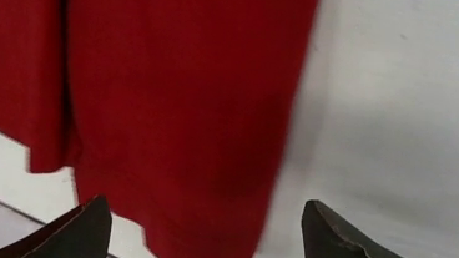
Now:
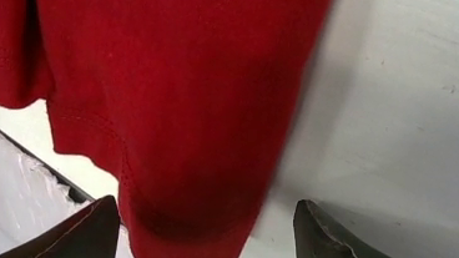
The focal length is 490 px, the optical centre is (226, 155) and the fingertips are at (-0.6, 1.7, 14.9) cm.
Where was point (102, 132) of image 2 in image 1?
[126, 183]
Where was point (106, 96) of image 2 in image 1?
[129, 151]
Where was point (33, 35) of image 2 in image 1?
[66, 114]
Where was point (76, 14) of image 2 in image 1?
[105, 90]
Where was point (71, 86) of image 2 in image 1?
[98, 148]
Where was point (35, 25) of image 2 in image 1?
[68, 106]
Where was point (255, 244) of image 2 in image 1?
out of view
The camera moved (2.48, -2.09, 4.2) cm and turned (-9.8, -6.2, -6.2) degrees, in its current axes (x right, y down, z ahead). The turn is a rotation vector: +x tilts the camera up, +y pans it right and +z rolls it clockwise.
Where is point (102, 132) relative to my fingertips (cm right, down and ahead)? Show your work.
Match in image 1: (126, 183)
Lens distortion: small
With the camera's turn undone = (126, 183) rotated by (9.8, 6.2, 6.2) degrees = (182, 91)
Parallax in x = 182 − 102 = 80 px
Pixels from centre = 182 − 226 = -44 px
Depth = (focal length × move right − pixels from centre × move ahead) / parallax = (490 × 2.48 − (-44) × 4.2) / 80 = (1215.2 − (-184.8)) / 80 = 1400 / 80 = 17.5 cm
Right of the camera = (x − centre x) × depth / focal length = (102 − 226) × 17.5 / 490 = -4.4 cm
Down from the camera = (y − centre y) × depth / focal length = (132 − 155) × 17.5 / 490 = -0.8 cm
Offset = (right, down, depth) − fingertips = (-4.4, -0.8, 17.5) − (-0.6, 1.7, 14.9) = (-3.8, -2.5, 2.6) cm
Would closing now pinch that exact spot? no
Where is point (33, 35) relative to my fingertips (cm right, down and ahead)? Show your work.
Match in image 1: (66, 114)
Lens distortion: small
With the camera's turn undone = (66, 114) rotated by (9.8, 6.2, 6.2) degrees = (129, 16)
Parallax in x = 129 − 33 = 96 px
Pixels from centre = 129 − 226 = -97 px
Depth = (focal length × move right − pixels from centre × move ahead) / parallax = (490 × 2.48 − (-97) × 4.2) / 96 = (1215.2 − (-407.4)) / 96 = 1622.6 / 96 = 16.9 cm
Right of the camera = (x − centre x) × depth / focal length = (33 − 226) × 16.9 / 490 = -6.7 cm
Down from the camera = (y − centre y) × depth / focal length = (35 − 155) × 16.9 / 490 = -4.1 cm
Offset = (right, down, depth) − fingertips = (-6.7, -4.1, 16.9) − (-0.6, 1.7, 14.9) = (-6.1, -5.8, 2.0) cm
Would closing now pinch that exact spot? no
